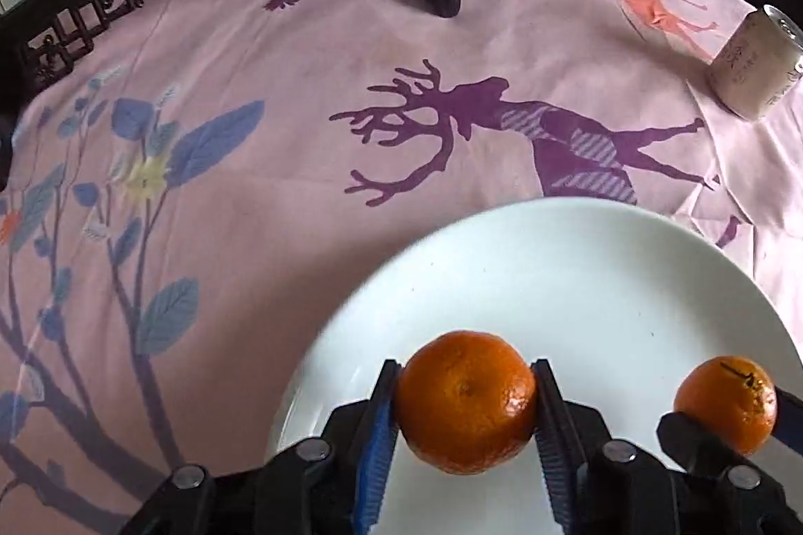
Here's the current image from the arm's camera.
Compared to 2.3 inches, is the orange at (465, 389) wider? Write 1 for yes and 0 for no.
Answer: 0
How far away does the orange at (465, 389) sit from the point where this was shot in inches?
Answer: 3.8 inches.
